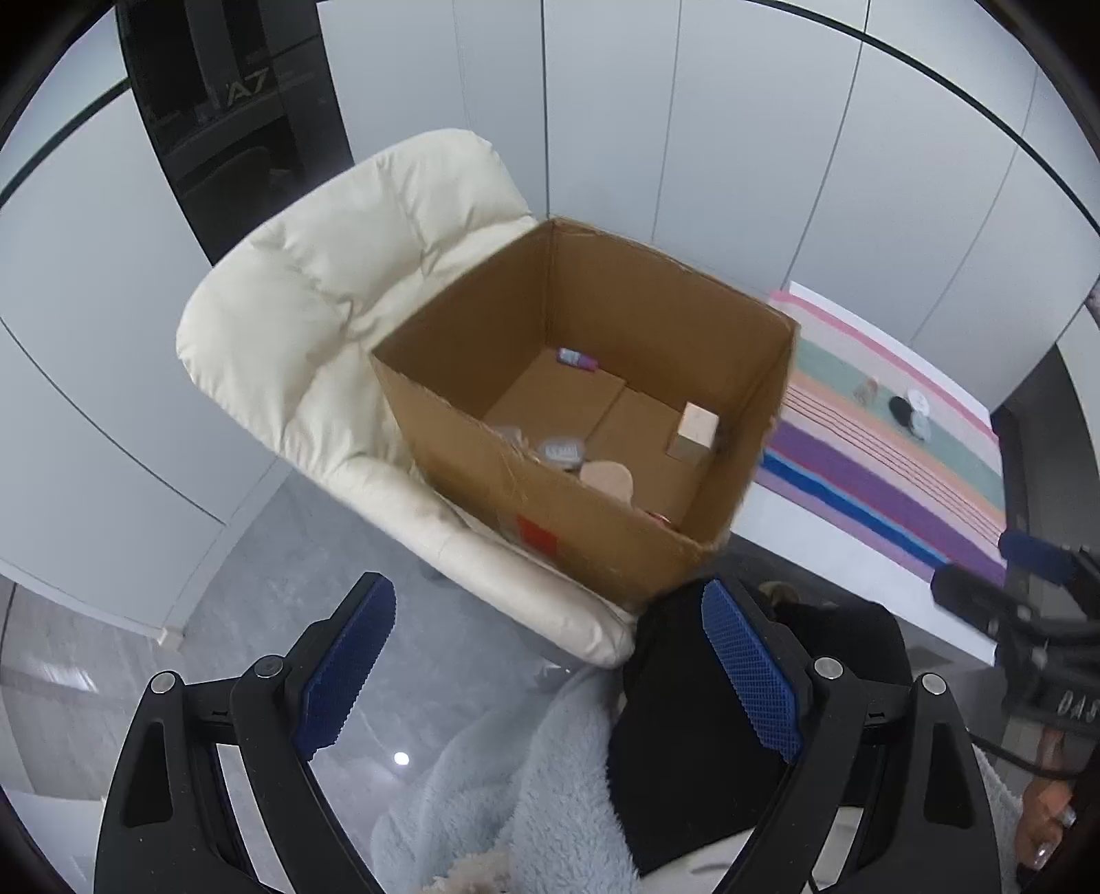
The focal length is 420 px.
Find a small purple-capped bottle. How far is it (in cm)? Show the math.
Position in the image: (576, 357)
Opposite edges: (555, 354), (597, 365)
Span in the image = √((597 - 555)² + (365 - 354)²) = 43 px
Physical span ≈ 6.0 cm
Distance = focal length × physical span / span in the image = 420 × 6.0 / 43 = 58.6 cm
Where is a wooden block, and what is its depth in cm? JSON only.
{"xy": [695, 429], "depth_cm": 47.4}
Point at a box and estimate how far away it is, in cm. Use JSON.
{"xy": [550, 501], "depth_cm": 30.5}
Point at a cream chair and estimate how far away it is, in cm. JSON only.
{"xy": [309, 275], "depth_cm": 38.4}
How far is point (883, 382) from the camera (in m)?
0.532
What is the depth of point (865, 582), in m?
0.389
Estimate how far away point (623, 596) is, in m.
0.402
